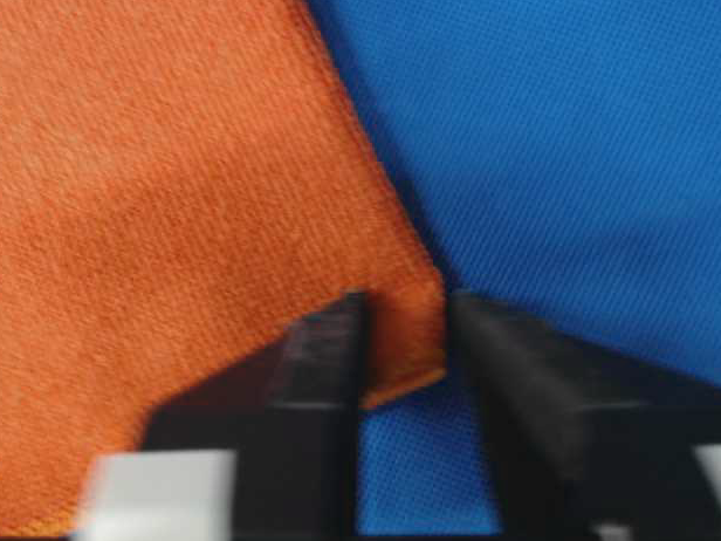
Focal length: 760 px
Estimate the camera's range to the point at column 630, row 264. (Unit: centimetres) 17.4
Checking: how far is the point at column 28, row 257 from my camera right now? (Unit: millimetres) 173
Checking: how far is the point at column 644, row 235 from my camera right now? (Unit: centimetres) 17.4
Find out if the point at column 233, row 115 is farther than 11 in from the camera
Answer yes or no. no
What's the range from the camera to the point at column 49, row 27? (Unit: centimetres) 17.3
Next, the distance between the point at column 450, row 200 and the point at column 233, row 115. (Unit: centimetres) 5.3
